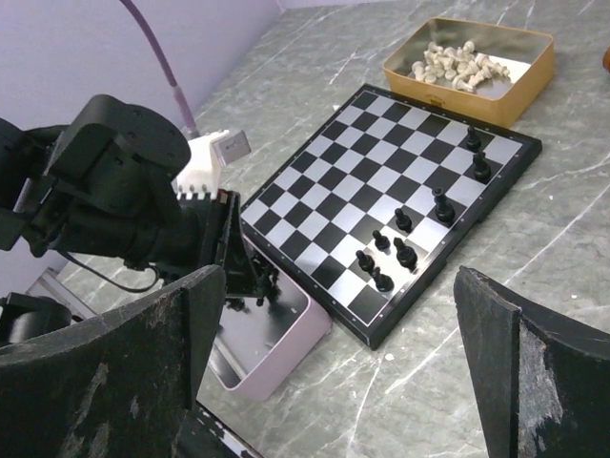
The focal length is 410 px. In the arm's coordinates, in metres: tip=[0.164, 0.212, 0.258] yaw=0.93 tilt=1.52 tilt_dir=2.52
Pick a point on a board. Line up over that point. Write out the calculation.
Board: at (384, 153)
Where the gripper would land: (463, 421)
Offset right in the image ≈ -0.045 m
Offset up in the image ≈ 0.308 m
Image right, in the arm's axes = (cos(yaw), sin(yaw)) = (cos(0.93), sin(0.93)) = (0.598, 0.802)
Image up, in the arm's axes = (-sin(yaw), cos(yaw)) = (-0.802, 0.598)
Move = offset right × image right + offset up × image up = -0.045 × (0.598, 0.802) + 0.308 × (-0.802, 0.598) = (-0.274, 0.148) m
Target = tip + move = (0.164, 0.212) + (-0.274, 0.148) = (-0.110, 0.360) m
Length of the move = √((-0.274)² + 0.148²) = 0.311 m
Already lined up (within 0.02 m)? 0.311 ≥ 0.02, so no
